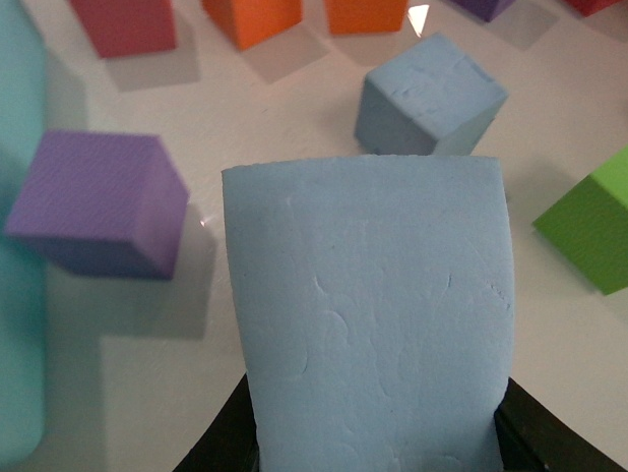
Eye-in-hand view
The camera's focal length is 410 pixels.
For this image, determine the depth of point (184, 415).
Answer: roughly 8 in
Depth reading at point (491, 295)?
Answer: roughly 3 in
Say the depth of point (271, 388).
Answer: roughly 3 in
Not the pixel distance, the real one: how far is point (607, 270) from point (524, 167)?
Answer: roughly 3 in
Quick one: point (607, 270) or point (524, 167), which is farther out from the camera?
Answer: point (524, 167)
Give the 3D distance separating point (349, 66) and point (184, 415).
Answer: roughly 11 in
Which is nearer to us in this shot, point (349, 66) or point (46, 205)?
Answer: point (46, 205)
